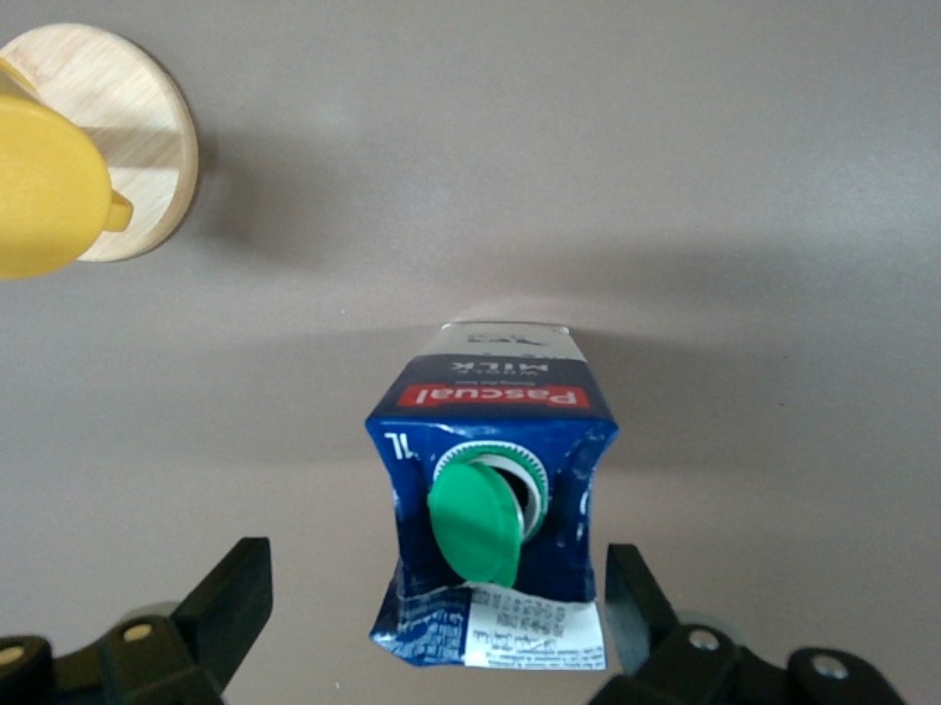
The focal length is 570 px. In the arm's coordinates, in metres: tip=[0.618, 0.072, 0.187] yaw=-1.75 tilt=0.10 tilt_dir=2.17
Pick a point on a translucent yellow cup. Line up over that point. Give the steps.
Translucent yellow cup: pixel (61, 201)
Spot straight below the gripper: (439, 574)
Gap right in the picture ≈ -0.147 m
Gap up in the picture ≈ 0.114 m
Picture right, in the arm's axes = (cos(yaw), sin(yaw)) = (cos(-1.75), sin(-1.75)) = (-0.178, -0.984)
Picture up, in the arm's axes = (-sin(yaw), cos(yaw)) = (0.984, -0.178)
Move = gap right * picture right + gap up * picture up = -0.147 * (-0.178, -0.984) + 0.114 * (0.984, -0.178) = (0.138, 0.124) m
Goal = tip + move = (0.618, 0.072) + (0.138, 0.124) = (0.756, 0.196) m
Distance to move = sqrt(0.138^2 + 0.124^2) = 0.186 m
Lined up before moving (within 0.02 m)? 0.186 >= 0.02, so no
